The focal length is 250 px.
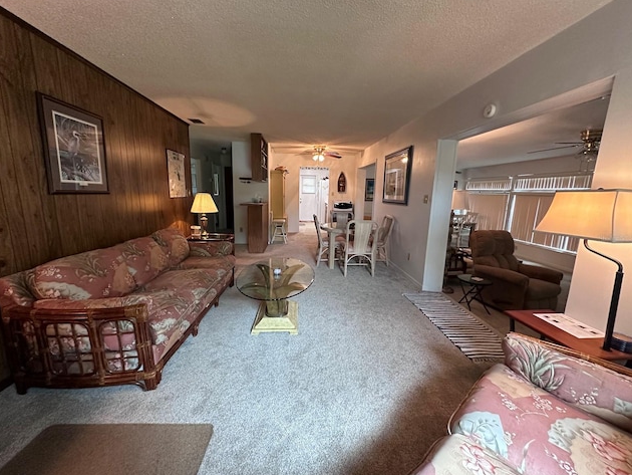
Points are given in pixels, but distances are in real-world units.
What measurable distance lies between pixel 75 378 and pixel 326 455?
5.20 ft

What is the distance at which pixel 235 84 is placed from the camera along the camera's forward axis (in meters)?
2.65

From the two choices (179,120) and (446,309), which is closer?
(446,309)

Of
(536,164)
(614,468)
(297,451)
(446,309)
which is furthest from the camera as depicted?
(536,164)

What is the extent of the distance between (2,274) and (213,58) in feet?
7.07

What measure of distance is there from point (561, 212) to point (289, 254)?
4365 millimetres

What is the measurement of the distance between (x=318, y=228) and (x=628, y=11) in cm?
365

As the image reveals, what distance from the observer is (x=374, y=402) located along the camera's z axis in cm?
157

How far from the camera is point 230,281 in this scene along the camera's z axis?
3.28m

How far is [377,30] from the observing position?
1.74 m

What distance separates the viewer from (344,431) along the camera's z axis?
1.37 m

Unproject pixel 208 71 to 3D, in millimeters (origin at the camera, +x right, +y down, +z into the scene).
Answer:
(-1016, -1557, 2363)

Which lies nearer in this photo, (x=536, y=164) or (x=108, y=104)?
(x=108, y=104)

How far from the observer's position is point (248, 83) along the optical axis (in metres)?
2.62

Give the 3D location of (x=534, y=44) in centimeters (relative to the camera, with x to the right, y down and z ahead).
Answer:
(164, -145, 190)

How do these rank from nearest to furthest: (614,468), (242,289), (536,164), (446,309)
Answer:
(614,468)
(242,289)
(446,309)
(536,164)

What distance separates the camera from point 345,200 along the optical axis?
27.6ft

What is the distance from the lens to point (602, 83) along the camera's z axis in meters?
1.55

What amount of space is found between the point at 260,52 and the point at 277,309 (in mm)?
2262

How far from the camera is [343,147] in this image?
6063 millimetres

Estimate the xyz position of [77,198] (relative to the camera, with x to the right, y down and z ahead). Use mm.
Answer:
(-2033, -332, 2132)

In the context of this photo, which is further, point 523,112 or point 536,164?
point 536,164

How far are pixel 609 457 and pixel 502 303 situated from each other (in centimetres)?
246
